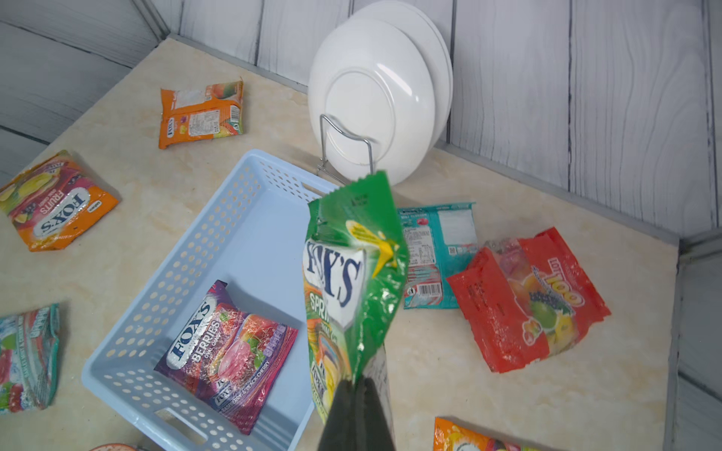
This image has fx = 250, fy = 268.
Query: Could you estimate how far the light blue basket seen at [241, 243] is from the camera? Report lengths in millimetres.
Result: 413
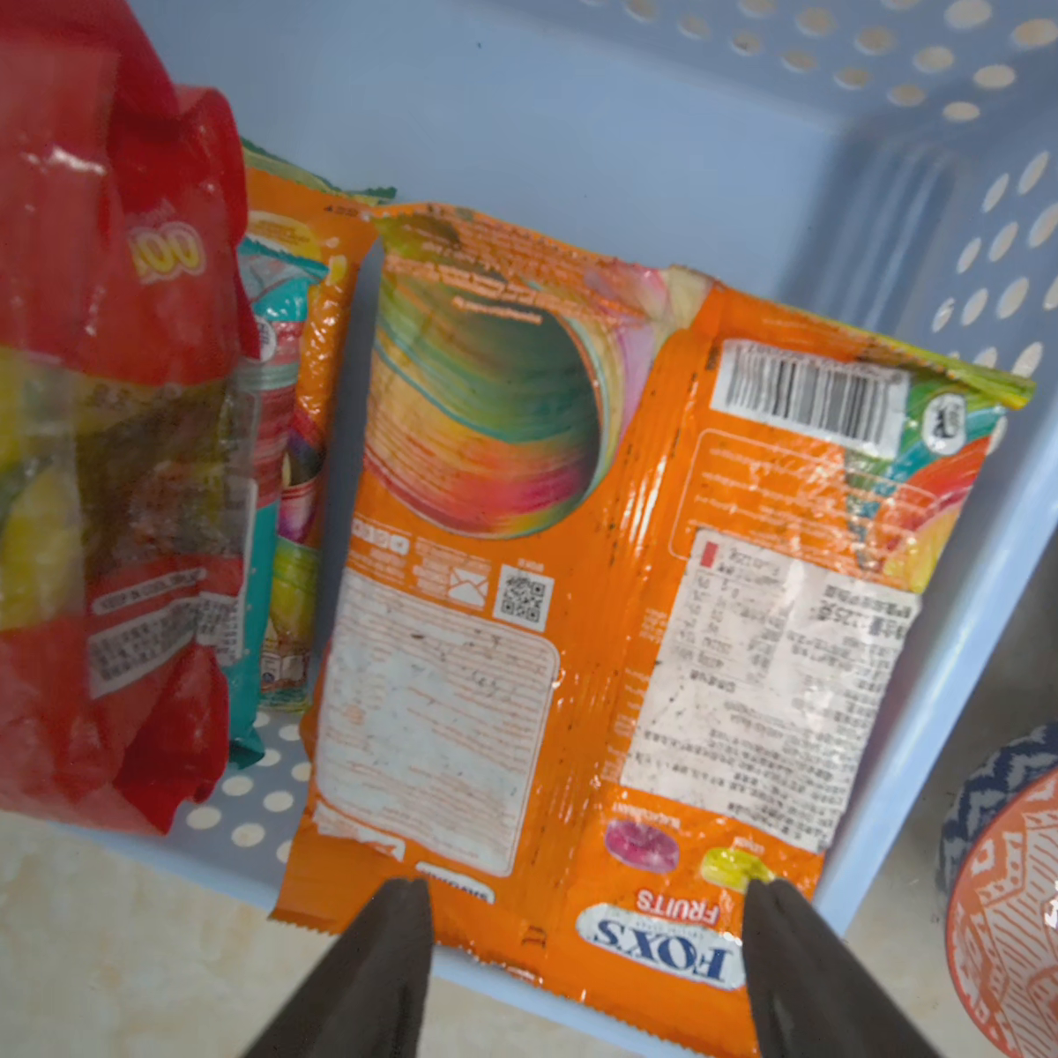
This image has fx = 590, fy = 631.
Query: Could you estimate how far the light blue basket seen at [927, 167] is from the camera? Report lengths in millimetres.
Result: 168
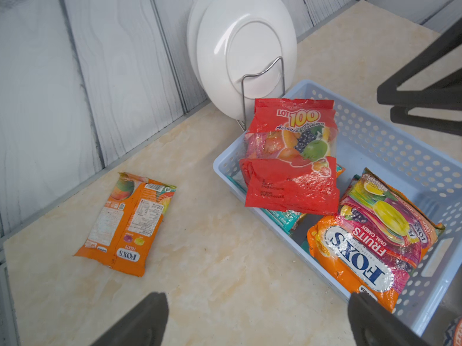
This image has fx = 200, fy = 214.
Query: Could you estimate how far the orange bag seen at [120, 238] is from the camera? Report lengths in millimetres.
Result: 352
